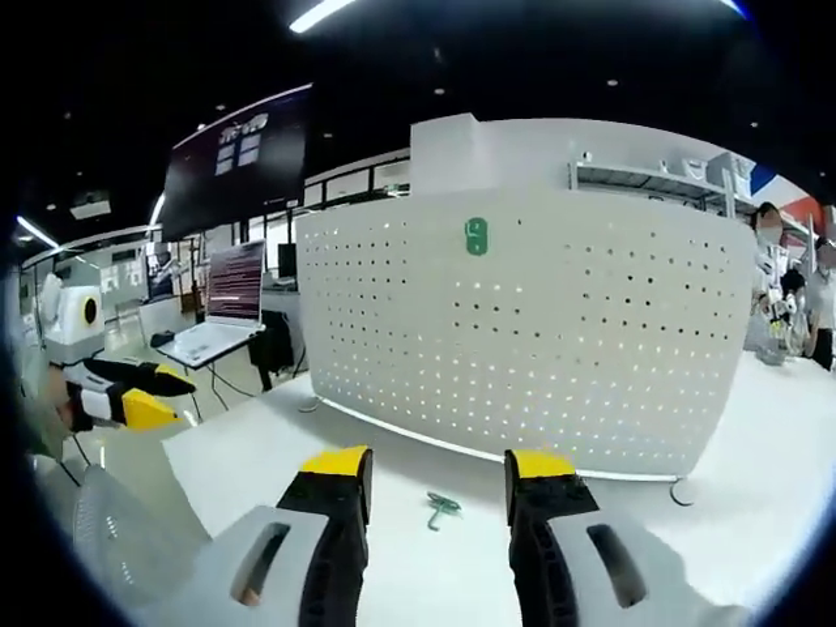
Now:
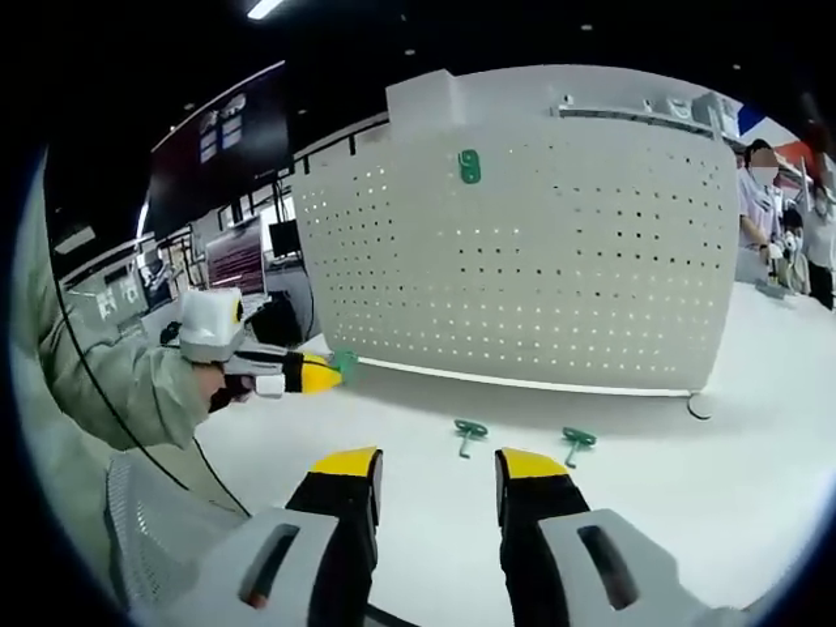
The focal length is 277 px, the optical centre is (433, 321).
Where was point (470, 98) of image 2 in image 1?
[492, 145]
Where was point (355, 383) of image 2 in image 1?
[334, 432]
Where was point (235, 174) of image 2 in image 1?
[247, 192]
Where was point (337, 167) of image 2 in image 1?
[343, 212]
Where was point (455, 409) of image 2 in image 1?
[430, 477]
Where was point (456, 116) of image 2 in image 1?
[477, 161]
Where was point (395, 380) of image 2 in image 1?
[374, 437]
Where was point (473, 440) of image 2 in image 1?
[445, 514]
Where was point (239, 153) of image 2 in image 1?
[254, 172]
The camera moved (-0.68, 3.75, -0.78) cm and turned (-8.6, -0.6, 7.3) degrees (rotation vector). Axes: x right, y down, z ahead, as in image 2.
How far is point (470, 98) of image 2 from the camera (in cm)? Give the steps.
Match in image 1: (492, 145)
Lens distortion: too large to triangulate
Depth by eye ≈ 215.2 cm
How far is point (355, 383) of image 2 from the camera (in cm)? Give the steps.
Match in image 1: (334, 432)
Lens distortion: too large to triangulate
Depth by eye ≈ 46.6 cm
